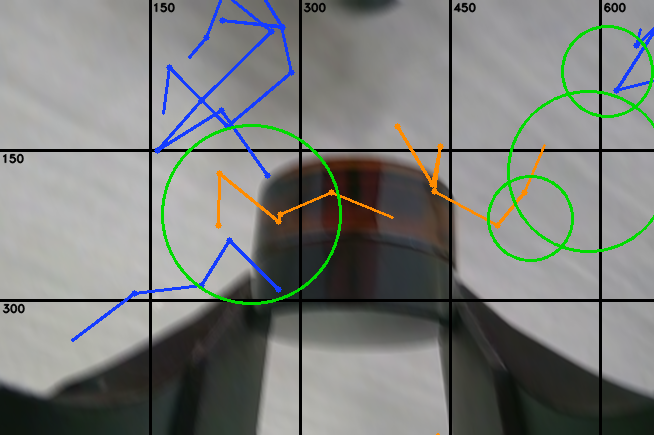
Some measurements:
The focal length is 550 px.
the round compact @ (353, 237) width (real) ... 5 cm
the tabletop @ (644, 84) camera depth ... 19 cm
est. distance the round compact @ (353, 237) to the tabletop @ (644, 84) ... 14 cm
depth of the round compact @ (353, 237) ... 11 cm
